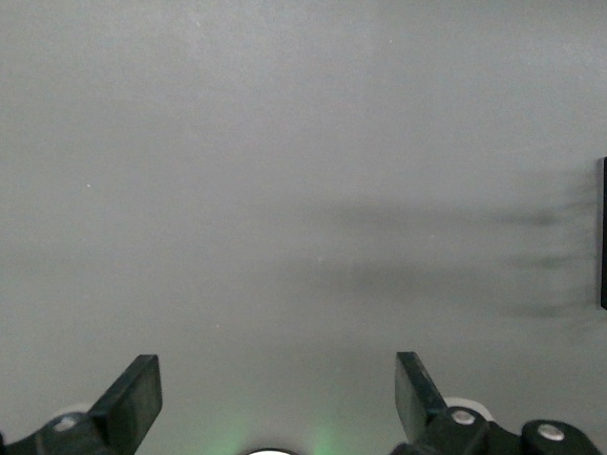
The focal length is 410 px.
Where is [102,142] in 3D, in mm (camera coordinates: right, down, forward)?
(-259, -110, 521)

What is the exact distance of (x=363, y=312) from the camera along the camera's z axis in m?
0.592

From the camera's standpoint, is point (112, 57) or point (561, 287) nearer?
point (112, 57)

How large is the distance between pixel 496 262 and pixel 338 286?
223 millimetres

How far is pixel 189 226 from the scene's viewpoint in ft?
1.821

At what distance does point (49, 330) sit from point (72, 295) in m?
0.075

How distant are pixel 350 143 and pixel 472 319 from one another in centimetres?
31.5

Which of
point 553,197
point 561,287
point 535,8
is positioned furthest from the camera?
point 561,287

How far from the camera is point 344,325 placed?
599mm

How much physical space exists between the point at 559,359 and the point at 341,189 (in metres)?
0.428

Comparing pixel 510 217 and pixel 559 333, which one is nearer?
pixel 510 217

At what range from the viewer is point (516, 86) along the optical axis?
0.496 m

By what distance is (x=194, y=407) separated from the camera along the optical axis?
645mm

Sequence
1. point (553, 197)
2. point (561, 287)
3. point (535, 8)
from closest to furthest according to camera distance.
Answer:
point (535, 8) < point (553, 197) < point (561, 287)

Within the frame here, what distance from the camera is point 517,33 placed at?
478mm

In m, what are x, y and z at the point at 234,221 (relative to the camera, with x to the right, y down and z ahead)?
(-0.093, -0.008, 0.552)

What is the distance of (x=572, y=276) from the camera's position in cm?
57.2

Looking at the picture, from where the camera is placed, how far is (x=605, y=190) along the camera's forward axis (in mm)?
533

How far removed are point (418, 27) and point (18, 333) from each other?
70.3 cm

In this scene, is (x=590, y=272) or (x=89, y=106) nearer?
(x=89, y=106)

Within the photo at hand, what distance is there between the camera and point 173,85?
500 millimetres

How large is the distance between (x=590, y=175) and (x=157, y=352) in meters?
0.659

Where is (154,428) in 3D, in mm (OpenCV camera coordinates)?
(-242, 328, 659)
